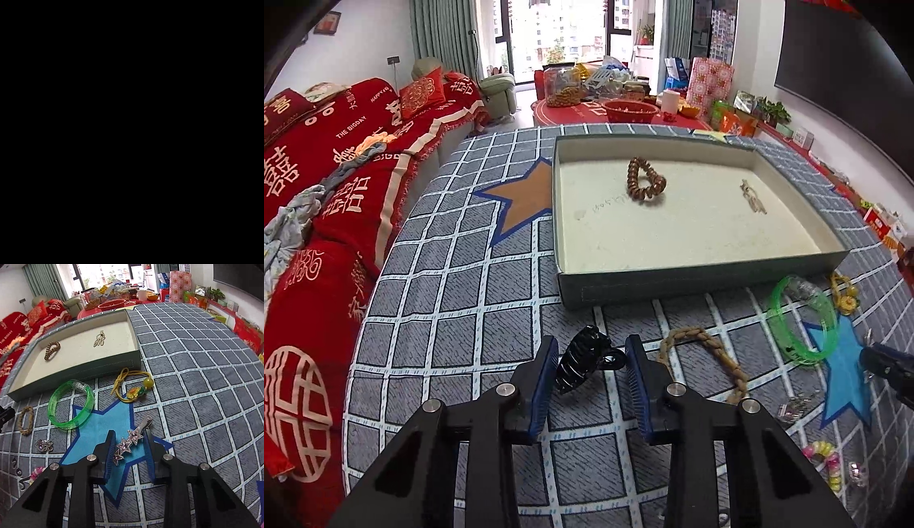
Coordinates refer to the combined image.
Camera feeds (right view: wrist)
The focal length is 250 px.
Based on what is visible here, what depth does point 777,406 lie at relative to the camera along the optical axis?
111 mm

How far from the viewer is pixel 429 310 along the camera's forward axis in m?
0.158

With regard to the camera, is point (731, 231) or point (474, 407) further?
point (731, 231)

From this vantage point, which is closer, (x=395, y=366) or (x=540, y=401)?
(x=540, y=401)

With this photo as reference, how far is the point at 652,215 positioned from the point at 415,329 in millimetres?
213

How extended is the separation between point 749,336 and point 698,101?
8.645ft

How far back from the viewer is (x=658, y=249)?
187 mm

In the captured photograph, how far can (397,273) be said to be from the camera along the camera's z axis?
0.177 m

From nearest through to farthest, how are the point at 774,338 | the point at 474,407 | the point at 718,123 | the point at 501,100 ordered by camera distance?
the point at 474,407, the point at 774,338, the point at 501,100, the point at 718,123

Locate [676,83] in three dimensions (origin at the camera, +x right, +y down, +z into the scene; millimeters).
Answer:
(992, -2307, 2189)

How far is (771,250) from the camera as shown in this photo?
0.624 feet

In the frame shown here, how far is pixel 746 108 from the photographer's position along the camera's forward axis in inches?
68.31

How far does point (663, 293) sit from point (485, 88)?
2408mm

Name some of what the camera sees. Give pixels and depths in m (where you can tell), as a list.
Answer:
- brown coil hair tie [645, 179]
- red sofa [325, 203]
- green box [703, 280]: 0.149 m
- small gold clip [753, 197]: 0.238 m

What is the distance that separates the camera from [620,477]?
0.096m

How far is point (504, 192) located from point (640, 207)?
0.464ft

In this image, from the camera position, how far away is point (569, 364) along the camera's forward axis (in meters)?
0.114

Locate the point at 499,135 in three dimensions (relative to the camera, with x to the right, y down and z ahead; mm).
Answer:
(-158, -242, 357)
